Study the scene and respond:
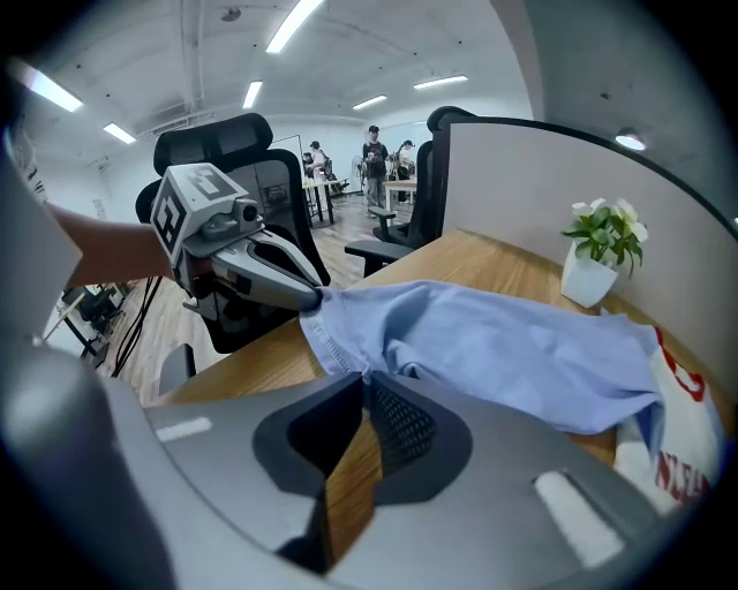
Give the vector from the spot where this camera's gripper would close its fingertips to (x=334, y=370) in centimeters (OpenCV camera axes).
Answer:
(-2.0, 1.1, 1.9)

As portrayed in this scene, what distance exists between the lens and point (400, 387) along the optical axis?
0.257ft

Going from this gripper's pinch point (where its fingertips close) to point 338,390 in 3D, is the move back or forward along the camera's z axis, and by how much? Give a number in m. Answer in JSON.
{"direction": "back", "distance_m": 0.029}

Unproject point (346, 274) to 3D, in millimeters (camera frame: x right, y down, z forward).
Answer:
(-228, -128, 1707)

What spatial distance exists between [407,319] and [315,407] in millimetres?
108

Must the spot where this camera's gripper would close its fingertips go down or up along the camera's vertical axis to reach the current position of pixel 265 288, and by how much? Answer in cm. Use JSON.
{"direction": "up", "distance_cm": 5.2}

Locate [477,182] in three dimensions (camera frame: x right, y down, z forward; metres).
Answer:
(0.227, -0.220, 0.297)

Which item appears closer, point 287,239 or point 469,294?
point 469,294

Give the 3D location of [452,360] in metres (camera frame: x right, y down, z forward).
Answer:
(0.067, 0.058, 0.126)

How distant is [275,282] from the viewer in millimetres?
137

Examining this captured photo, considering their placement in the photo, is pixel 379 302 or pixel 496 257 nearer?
pixel 379 302

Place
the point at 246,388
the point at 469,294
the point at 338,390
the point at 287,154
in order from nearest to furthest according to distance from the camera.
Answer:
1. the point at 338,390
2. the point at 246,388
3. the point at 469,294
4. the point at 287,154

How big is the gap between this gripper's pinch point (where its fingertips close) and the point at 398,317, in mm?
62

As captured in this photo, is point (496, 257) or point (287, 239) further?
point (287, 239)

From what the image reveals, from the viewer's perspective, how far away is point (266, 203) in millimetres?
482

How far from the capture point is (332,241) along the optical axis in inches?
95.40

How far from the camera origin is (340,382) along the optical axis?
87 mm

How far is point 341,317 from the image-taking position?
0.512 ft

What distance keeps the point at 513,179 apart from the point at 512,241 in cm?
12.6

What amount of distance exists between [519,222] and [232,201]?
45.9cm

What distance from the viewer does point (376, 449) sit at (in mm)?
82

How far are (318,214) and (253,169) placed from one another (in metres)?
3.206

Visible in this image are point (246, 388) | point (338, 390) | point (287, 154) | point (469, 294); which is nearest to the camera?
point (338, 390)

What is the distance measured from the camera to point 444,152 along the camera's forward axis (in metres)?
0.317

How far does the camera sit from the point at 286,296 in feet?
0.473

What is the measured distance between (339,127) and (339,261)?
5.166 metres

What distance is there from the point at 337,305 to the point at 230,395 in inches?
4.88
